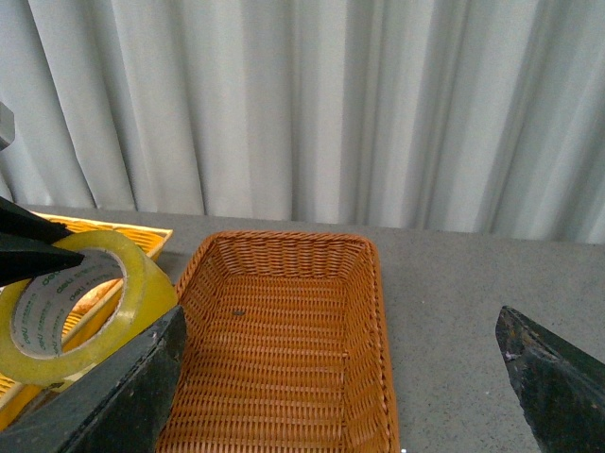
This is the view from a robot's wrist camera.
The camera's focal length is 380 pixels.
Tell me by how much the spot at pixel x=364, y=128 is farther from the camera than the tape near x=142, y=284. approx. 42.2 cm
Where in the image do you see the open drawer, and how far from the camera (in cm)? no open drawer visible
